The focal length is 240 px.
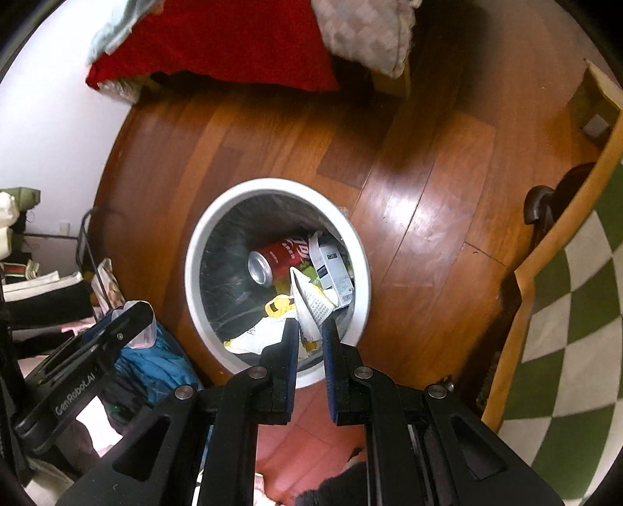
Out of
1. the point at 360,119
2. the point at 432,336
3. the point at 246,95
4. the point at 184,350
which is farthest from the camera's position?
the point at 184,350

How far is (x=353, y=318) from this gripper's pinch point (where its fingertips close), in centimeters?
10.6

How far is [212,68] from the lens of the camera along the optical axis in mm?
481

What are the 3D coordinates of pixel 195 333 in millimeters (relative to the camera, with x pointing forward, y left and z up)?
(671, 359, -214)

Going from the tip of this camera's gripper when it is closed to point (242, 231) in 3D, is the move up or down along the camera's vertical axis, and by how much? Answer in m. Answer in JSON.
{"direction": "up", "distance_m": 0.087}

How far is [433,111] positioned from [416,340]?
521 mm

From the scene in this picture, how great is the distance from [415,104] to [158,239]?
912 millimetres

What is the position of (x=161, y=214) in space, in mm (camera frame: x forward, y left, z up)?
(757, 552, 186)

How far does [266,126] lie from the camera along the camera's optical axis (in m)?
0.59

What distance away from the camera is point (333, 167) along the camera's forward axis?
517 millimetres

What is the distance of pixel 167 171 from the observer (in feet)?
2.48

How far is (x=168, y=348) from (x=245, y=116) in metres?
0.74

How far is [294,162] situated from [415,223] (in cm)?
31.9

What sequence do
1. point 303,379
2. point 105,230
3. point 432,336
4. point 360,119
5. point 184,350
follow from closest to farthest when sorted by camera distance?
point 303,379
point 432,336
point 360,119
point 184,350
point 105,230

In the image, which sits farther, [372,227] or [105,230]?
[105,230]

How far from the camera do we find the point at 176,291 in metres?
0.71

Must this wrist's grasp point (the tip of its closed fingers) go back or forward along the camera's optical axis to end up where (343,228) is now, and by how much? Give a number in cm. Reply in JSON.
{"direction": "forward", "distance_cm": 9.6}

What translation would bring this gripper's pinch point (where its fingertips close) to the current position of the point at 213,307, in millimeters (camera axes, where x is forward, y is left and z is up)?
(203, 143, -26)

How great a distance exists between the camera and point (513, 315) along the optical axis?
36.3 cm

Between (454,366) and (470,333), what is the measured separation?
7.9 centimetres

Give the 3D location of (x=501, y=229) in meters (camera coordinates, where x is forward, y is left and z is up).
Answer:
(0.379, -0.394, 0.073)

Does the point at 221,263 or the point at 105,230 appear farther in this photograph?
the point at 105,230

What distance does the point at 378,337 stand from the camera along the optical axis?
476 mm

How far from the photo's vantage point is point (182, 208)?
0.71 metres

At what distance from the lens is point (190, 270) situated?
0.998 ft

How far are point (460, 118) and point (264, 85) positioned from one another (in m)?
0.58

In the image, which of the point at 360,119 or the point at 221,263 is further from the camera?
the point at 360,119
